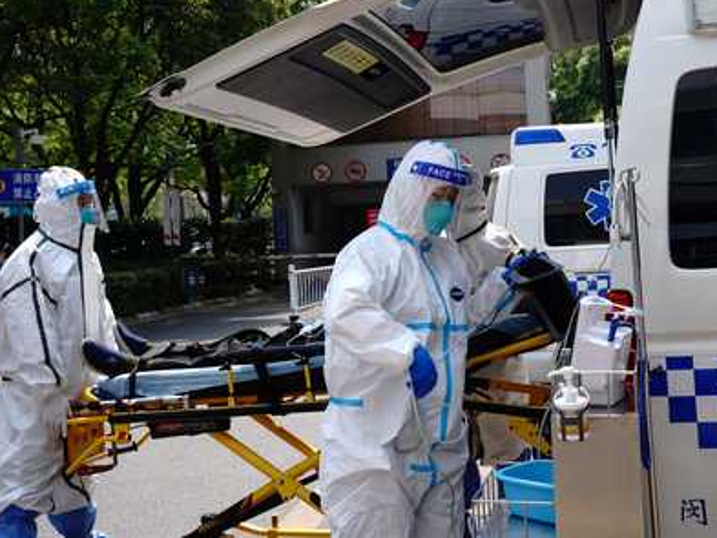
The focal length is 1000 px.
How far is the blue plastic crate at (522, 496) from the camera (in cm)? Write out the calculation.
Opposite edges: (530, 459), (530, 521)
True size ≈ 24.0 cm
Size in the image = 521 − 459 = 62 px
Depth = focal length × true size / size in the image = 1000 × 24.0 / 62 = 387.1 cm
